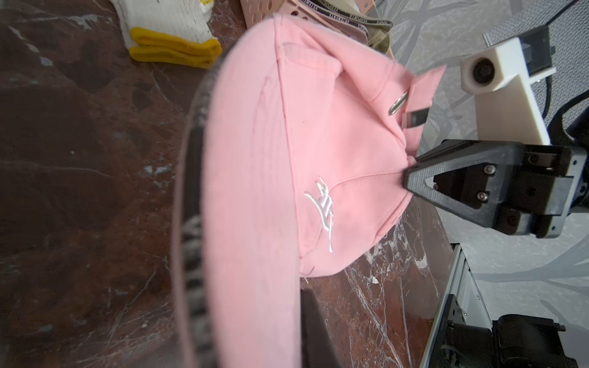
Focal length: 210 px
which one closer to camera, the point at (359, 277) or the point at (125, 339)?
=> The point at (125, 339)
Find the depth of the point at (340, 277).
=> 26.4cm
Report the depth value at the point at (102, 272).
=> 13.1cm
What distance separates the point at (299, 339) from the camera?
=> 6.5cm
Please determine how far apart the point at (316, 38) and the point at (340, 277) are.
=> 24.6cm
What's the range from the camera to the point at (316, 38)?
=> 11.3cm
how far away is the point at (359, 277) from the point at (299, 339)
=> 25.5cm
